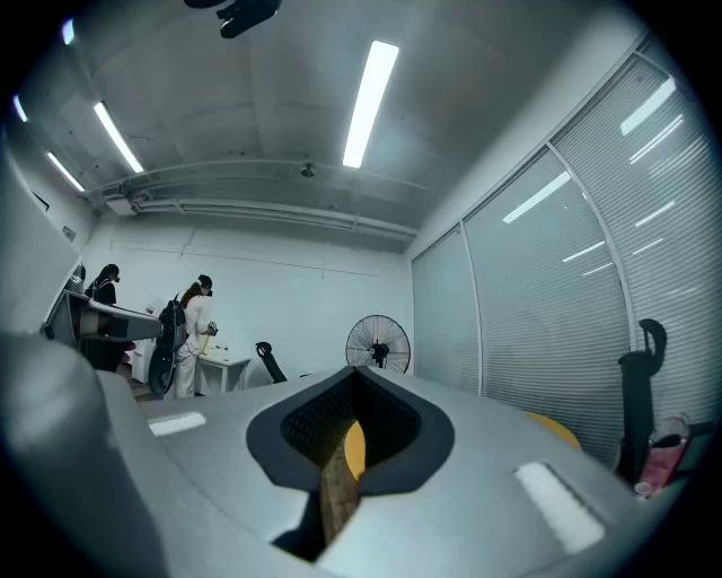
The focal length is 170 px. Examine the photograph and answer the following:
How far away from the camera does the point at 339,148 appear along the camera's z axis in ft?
6.618

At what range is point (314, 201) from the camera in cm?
253.2

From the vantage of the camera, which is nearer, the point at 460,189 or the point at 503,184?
the point at 503,184

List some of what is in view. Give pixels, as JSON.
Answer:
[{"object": "table", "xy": [354, 448]}]

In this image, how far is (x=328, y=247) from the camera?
2590mm

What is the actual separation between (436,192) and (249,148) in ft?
9.212

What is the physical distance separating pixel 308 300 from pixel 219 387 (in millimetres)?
1687

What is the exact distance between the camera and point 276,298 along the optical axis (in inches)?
86.42

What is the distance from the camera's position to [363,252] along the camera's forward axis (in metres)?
2.706

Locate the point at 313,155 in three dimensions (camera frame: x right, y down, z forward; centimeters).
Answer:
(-69.2, -193.3, 212.2)

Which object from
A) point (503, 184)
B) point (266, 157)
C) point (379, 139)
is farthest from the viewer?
point (266, 157)

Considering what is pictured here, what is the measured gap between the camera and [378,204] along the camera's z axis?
2749 millimetres

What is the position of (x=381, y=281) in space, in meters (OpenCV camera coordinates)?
(0.336, -0.069, 2.615)

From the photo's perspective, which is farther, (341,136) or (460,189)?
(341,136)

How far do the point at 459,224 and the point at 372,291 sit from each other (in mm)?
1469

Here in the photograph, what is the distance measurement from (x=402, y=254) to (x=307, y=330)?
1.930 metres

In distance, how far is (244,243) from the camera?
2.292 meters

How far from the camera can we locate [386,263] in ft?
8.954
